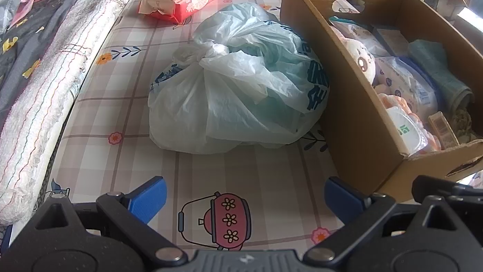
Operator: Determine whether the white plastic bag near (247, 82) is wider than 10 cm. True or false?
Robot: true
